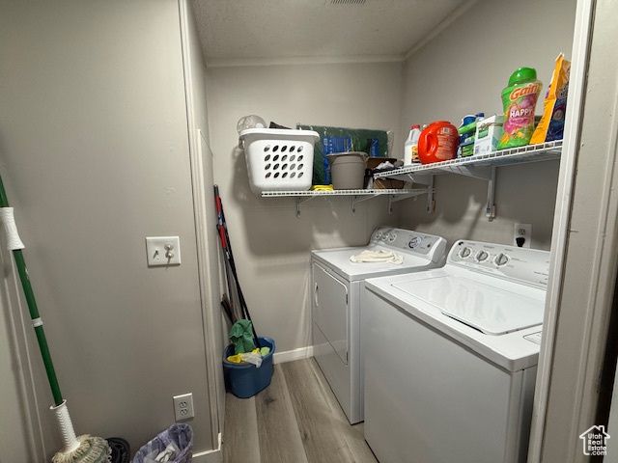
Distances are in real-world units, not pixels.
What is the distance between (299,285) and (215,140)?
1.33 meters

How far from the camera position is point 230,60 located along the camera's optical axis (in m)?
1.83

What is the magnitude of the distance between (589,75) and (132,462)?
6.38 ft

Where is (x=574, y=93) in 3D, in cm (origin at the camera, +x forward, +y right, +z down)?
(52, 55, -29)

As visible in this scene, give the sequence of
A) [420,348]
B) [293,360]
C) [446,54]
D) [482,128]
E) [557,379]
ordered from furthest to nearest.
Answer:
[293,360]
[446,54]
[482,128]
[420,348]
[557,379]

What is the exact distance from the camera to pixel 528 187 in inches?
50.4

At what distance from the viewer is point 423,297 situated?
3.40ft

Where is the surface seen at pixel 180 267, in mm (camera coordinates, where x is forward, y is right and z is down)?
(1153, -594, 167)

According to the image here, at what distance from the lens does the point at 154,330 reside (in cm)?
116

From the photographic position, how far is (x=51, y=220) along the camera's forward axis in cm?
101

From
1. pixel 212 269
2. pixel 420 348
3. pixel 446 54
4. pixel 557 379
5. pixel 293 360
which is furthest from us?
pixel 293 360

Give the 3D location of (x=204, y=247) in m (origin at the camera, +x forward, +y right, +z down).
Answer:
(1.18, -0.49, 0.07)

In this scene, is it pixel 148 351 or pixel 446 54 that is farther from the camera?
pixel 446 54

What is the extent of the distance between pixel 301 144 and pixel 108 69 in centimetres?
97

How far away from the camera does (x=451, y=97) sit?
1699mm

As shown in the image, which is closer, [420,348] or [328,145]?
[420,348]

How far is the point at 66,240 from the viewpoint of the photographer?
1028mm

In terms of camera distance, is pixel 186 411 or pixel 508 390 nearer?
pixel 508 390

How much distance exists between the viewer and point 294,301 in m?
2.16

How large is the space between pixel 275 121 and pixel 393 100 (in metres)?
1.05

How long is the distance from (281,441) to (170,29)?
7.01 ft

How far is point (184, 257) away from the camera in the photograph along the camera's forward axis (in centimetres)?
116

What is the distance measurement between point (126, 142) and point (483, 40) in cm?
197
